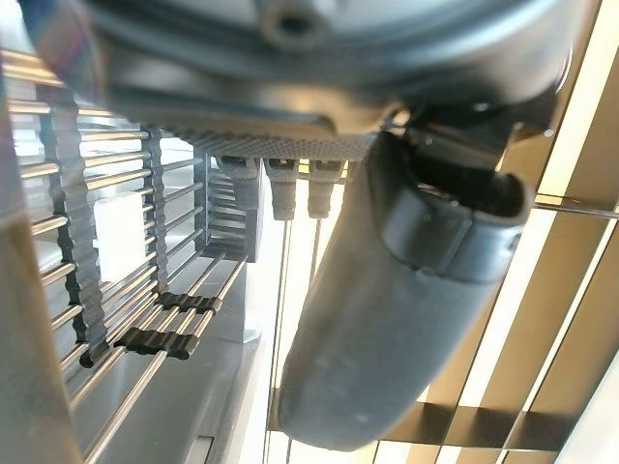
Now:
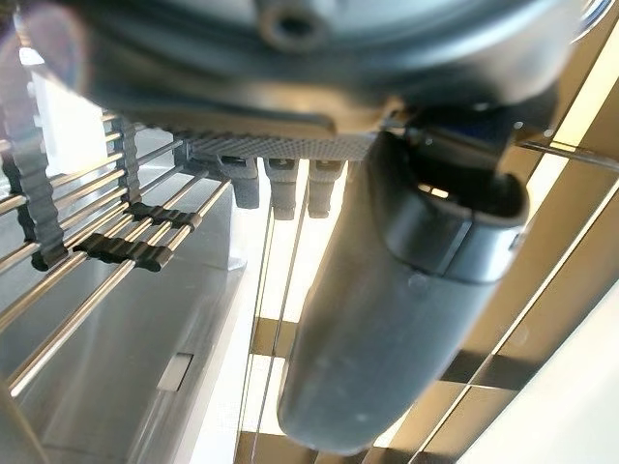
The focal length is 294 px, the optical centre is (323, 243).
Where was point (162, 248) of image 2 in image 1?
[190, 336]
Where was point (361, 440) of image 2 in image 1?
on the gripper
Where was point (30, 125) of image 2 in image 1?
[91, 249]
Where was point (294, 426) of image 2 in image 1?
on the gripper
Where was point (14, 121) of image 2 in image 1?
[80, 248]
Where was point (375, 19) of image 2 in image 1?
on the gripper
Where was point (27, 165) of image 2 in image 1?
[86, 280]
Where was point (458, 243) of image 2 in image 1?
on the gripper
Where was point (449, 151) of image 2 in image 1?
on the gripper
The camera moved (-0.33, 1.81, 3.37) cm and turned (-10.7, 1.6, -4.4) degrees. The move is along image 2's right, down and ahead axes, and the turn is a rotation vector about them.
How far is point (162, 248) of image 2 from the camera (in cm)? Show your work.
In image 1: (190, 336)
Lens distortion: small
With the camera's turn undone = (190, 336) rotated by (10.7, -1.6, 4.4) degrees = (181, 269)
Parallax in y = 269 − 248 = 21 px
Pixels from centre = 269 − 243 = 26 px
Depth = (focal length × move down − pixels from centre × move ahead) / parallax = (294 × 1.81 − 26 × 3.37) / 21 = (532.14 − 87.62) / 21 = 444.52 / 21 = 21.2 cm
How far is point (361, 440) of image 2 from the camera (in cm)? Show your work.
In image 1: it moves with the camera, so can't triangulate
Depth ≈ 7.1 cm
